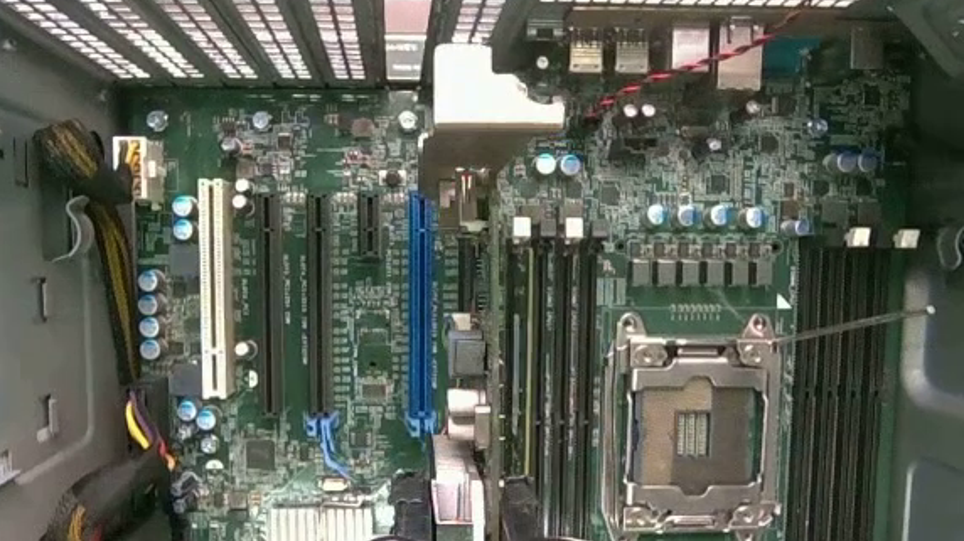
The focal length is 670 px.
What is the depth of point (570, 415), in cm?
27.6
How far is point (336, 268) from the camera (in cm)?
26.9
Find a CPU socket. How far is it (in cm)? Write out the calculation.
Location: (691, 403)
Endpoints: (690, 337), (690, 531)
Apparent size = 531 − 337 = 194 px
Actual size ≈ 8.3 cm
Depth = focal length × actual size ÷ apparent size = 670 × 8.3 ÷ 194 = 28.7 cm
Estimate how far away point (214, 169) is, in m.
0.264
